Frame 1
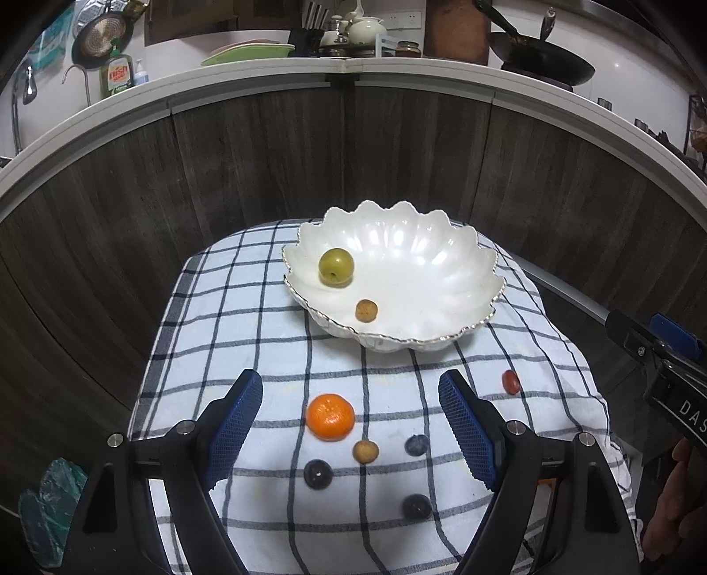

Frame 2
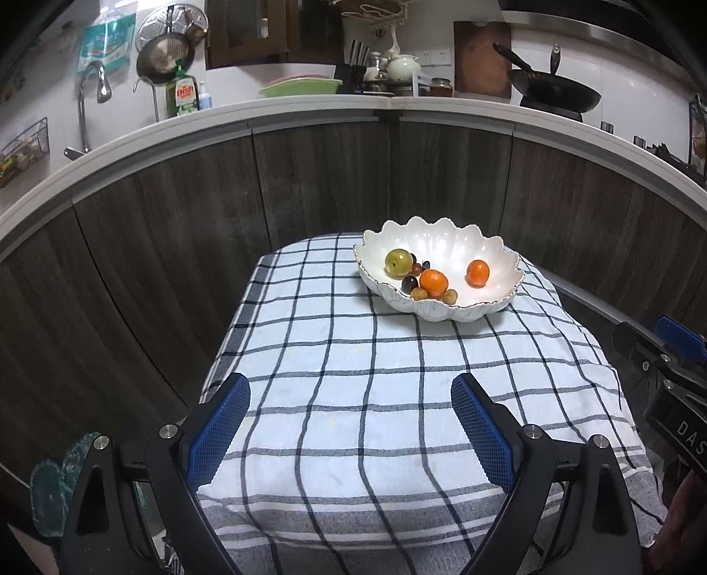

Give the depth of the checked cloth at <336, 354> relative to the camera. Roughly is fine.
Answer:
Roughly 350 mm
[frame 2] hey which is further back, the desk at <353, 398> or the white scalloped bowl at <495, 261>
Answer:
The white scalloped bowl
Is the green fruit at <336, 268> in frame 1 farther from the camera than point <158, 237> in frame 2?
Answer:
Nope
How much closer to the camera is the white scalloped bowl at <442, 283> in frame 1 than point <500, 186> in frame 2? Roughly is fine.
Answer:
178 mm
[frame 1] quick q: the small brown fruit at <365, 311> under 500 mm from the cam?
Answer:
Yep
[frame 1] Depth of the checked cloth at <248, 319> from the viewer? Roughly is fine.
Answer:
Roughly 341 mm
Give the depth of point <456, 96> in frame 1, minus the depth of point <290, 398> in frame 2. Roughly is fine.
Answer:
109 mm
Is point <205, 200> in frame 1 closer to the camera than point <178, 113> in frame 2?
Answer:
Yep
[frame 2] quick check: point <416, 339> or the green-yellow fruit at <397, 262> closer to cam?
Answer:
Point <416, 339>
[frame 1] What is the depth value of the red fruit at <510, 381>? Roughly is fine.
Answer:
Roughly 256 mm
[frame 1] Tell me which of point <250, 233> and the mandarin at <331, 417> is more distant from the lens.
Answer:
Point <250, 233>
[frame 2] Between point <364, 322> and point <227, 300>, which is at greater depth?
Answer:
Point <227, 300>
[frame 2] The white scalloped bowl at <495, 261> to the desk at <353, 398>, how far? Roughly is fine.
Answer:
Roughly 355 mm
